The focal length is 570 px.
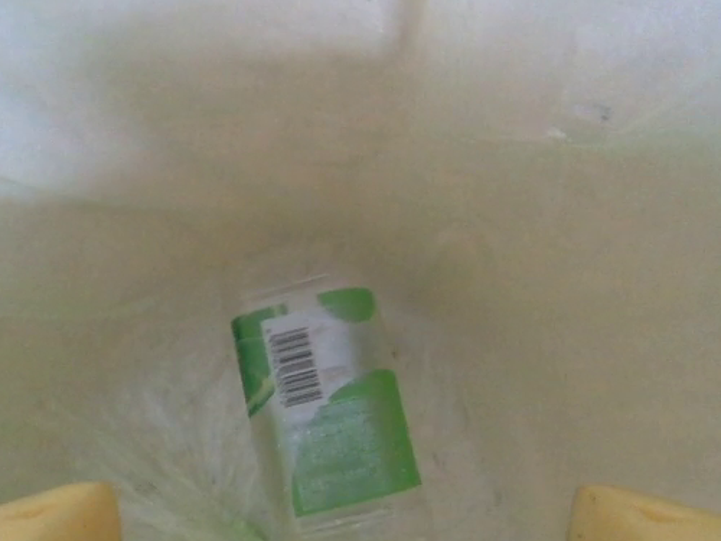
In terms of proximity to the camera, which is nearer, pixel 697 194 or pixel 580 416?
pixel 580 416

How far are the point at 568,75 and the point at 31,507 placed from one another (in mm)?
298

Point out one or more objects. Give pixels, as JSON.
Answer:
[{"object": "green-labelled bottle", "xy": [330, 416]}]

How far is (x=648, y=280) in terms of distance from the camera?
0.887ft

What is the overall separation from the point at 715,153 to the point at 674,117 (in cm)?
2.6

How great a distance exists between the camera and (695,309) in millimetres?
267

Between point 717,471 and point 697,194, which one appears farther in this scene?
point 697,194

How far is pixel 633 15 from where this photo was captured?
0.961 ft

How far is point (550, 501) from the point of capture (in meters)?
0.247

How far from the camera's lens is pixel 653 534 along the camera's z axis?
0.072m

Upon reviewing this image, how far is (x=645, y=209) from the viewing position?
0.914ft

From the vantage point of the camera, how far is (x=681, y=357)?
0.262m

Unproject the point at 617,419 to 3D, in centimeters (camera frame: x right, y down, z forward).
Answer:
(11.5, 6.7, 25.6)

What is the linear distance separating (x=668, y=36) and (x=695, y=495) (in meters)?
0.219

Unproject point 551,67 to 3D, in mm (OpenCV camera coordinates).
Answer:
(97, -103, 299)

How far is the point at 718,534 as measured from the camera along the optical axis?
0.074m

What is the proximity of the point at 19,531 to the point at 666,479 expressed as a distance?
10.27 inches
